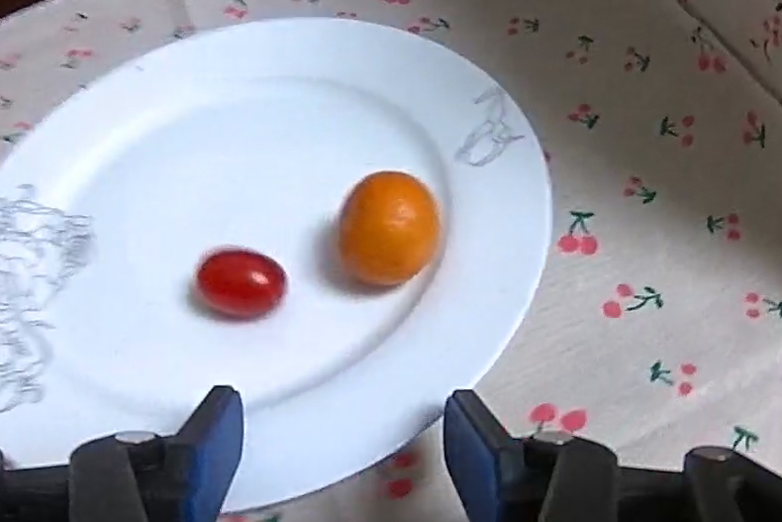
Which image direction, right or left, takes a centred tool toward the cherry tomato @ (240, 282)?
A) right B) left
B
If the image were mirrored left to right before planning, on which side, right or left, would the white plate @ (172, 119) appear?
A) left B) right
B
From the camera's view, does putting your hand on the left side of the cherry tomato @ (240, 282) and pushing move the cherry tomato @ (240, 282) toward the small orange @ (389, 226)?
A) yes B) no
A
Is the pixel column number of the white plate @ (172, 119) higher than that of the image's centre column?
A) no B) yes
A
